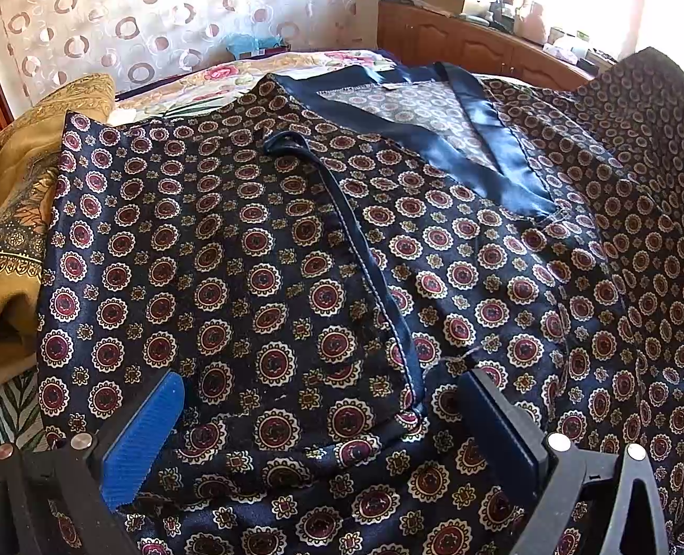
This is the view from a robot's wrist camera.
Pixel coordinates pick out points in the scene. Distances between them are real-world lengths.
What's the length of the vector from the spot at pixel x=146, y=392 to the spot at pixel x=152, y=48? Answer: Estimated: 196.4 centimeters.
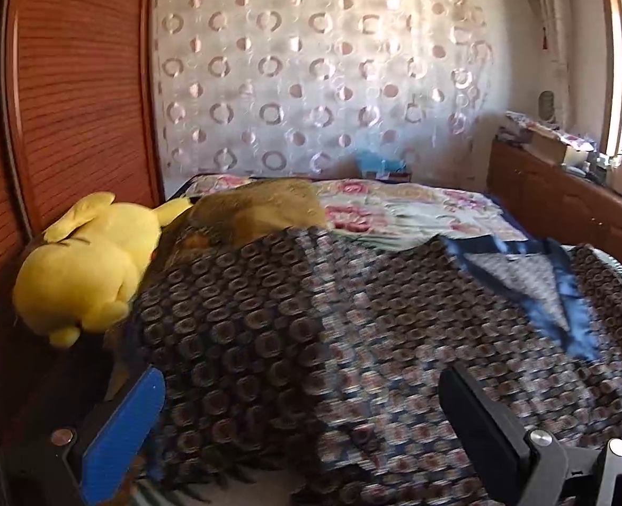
What's the length of the vector from the spot at pixel x=198, y=63 to the spot at pixel x=465, y=28? Answer: Estimated: 170.5 centimeters.
